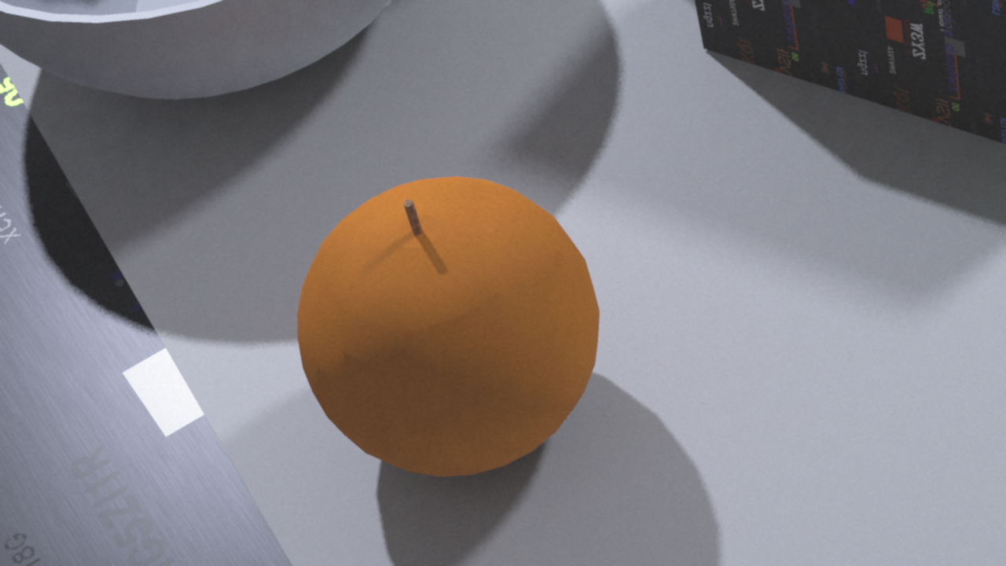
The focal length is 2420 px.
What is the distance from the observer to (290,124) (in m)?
0.74

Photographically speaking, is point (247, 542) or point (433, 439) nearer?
point (433, 439)

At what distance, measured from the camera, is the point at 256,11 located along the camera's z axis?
0.68 m

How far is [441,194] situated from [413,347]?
0.143ft

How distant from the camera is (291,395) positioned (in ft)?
2.19

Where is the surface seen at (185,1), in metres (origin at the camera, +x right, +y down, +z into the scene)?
(-0.103, -0.092, 0.787)

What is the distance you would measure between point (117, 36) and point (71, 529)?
0.460 ft

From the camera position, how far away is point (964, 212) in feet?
2.18

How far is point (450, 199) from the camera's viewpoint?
606mm

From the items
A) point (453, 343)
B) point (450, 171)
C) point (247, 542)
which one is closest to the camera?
point (453, 343)

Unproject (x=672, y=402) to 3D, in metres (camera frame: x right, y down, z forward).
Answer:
(0.045, 0.032, 0.639)

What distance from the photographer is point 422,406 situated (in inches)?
23.28

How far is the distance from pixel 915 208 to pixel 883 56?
0.04 meters

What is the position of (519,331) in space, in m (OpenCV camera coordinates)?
(0.004, 0.012, 0.590)

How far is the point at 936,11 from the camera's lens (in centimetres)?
65.4

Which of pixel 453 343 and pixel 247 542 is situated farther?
pixel 247 542

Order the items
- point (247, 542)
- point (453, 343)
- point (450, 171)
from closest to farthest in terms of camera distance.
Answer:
point (453, 343), point (247, 542), point (450, 171)

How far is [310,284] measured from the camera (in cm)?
61.1

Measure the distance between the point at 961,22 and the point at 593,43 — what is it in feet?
0.43

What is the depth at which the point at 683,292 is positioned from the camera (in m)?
0.66

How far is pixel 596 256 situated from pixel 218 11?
0.13 metres

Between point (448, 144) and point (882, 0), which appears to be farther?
point (448, 144)

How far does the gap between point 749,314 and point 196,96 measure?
0.614 ft
